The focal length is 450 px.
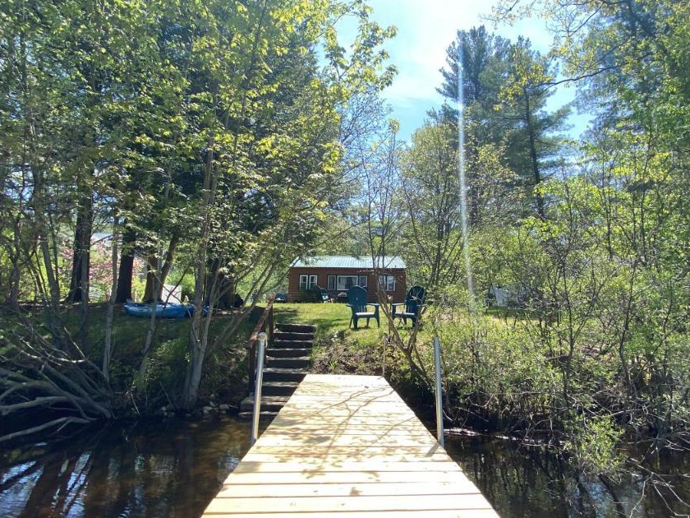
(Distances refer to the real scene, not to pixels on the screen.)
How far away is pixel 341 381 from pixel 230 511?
4278 millimetres

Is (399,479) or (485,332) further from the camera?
(485,332)

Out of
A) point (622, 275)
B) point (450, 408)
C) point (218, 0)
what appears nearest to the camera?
point (622, 275)

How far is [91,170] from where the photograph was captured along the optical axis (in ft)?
23.2

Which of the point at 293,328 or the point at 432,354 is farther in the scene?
the point at 293,328

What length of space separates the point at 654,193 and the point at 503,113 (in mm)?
14629

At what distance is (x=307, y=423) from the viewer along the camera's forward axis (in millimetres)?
4657

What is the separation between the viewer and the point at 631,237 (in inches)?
229

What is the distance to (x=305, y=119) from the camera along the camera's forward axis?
8573mm

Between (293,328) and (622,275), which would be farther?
(293,328)

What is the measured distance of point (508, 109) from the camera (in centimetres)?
1915

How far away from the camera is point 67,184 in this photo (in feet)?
22.1

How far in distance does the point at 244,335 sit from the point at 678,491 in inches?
346

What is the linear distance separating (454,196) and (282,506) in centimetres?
748

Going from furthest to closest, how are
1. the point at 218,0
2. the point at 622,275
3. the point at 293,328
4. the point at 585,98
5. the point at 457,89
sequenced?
1. the point at 457,89
2. the point at 585,98
3. the point at 293,328
4. the point at 218,0
5. the point at 622,275

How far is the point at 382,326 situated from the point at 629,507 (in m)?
5.96

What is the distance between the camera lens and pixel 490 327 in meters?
7.36

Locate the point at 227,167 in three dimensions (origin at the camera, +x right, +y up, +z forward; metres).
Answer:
(-2.03, 1.60, 7.83)

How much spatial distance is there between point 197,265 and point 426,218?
4.62 meters

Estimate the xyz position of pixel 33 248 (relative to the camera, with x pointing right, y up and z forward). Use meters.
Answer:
(-4.68, 0.16, 6.94)

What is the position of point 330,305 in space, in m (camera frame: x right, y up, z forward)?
(-0.51, -1.77, 17.13)

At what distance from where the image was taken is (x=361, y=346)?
1005 centimetres

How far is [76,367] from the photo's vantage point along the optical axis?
26.7 feet
